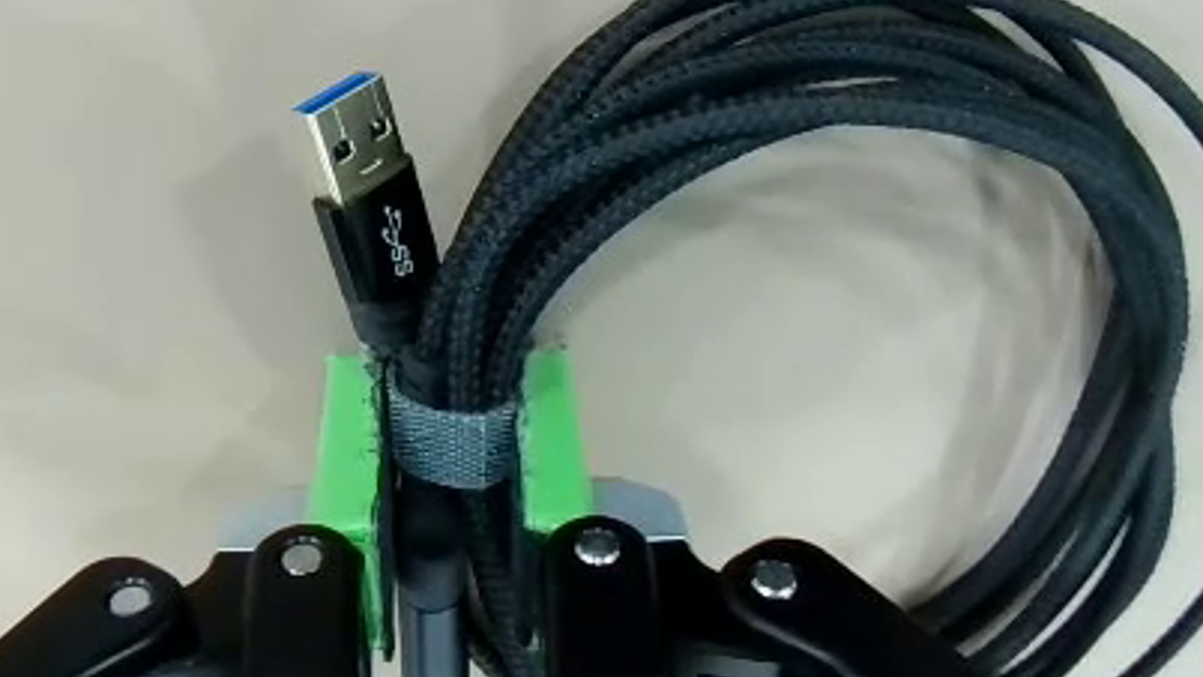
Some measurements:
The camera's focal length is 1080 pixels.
Query: Guess the length of the USB plug. A rough figure will do.
Result: 3 centimetres
Query: Quick one: depth of the USB plug? A rough figure will do.
Result: 14 centimetres
Query: Wider than 3 centimetres? I mean the USB plug. Return a boolean.
Result: false
